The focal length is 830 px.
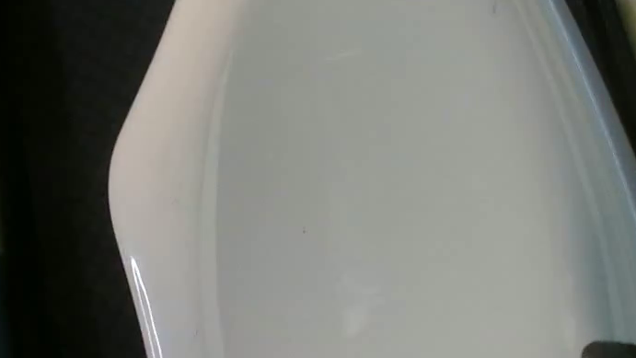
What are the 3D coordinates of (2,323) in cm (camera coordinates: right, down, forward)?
(-15.0, 6.9, 40.3)

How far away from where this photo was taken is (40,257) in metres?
0.417

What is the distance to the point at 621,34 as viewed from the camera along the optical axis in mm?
302

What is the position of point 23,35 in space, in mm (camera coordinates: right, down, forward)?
(-156, -76, 450)

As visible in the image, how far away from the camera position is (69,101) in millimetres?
427

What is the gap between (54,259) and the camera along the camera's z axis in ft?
1.355

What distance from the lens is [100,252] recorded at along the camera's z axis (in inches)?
15.82

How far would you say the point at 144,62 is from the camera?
410 millimetres

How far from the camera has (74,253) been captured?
1.340 feet

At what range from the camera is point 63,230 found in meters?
0.414

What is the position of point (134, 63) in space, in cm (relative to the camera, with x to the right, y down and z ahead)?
(-9.0, -5.7, 41.3)

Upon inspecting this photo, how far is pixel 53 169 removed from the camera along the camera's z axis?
42.4 cm
